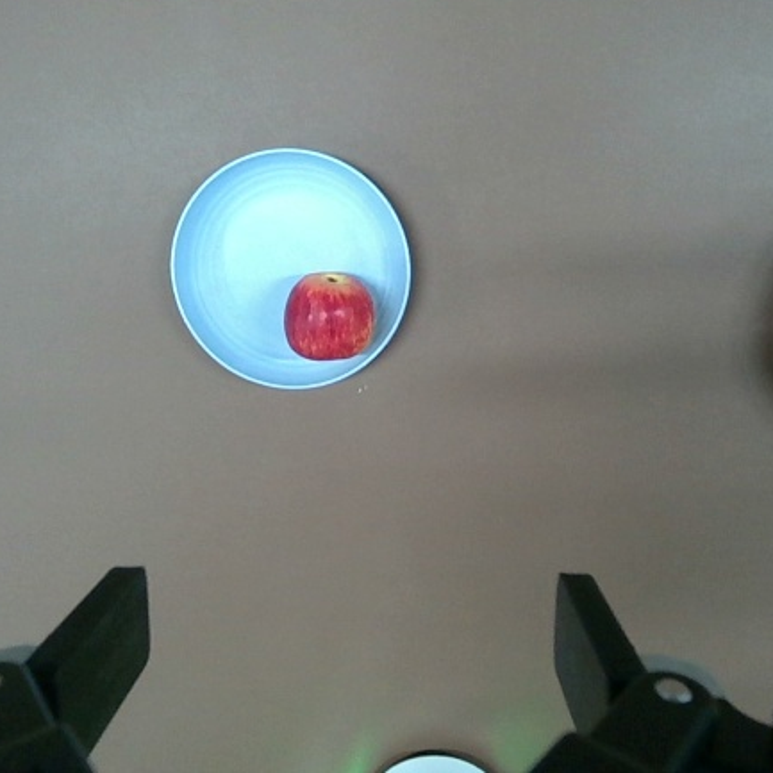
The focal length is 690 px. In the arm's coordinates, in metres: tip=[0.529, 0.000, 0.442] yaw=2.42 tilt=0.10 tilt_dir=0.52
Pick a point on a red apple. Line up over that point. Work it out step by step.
Red apple: pixel (329, 313)
Going straight down, the gripper lands at: (401, 330)
Error right in the image ≈ -0.054 m
Error up in the image ≈ 0.025 m
Image right, in the arm's axes = (cos(yaw), sin(yaw)) = (cos(2.42), sin(2.42)) = (-0.751, 0.661)
Image up, in the arm's axes = (-sin(yaw), cos(yaw)) = (-0.661, -0.751)
Move = error right × image right + error up × image up = -0.054 × (-0.751, 0.661) + 0.025 × (-0.661, -0.751) = (0.024, -0.054) m
Target = tip + move = (0.529, 0.000) + (0.024, -0.054) = (0.553, -0.054) m
Length of the move = √(0.024² + (-0.054)²) = 0.059 m
Lined up to begin with (within 0.02 m)? 0.059 ≥ 0.02, so no
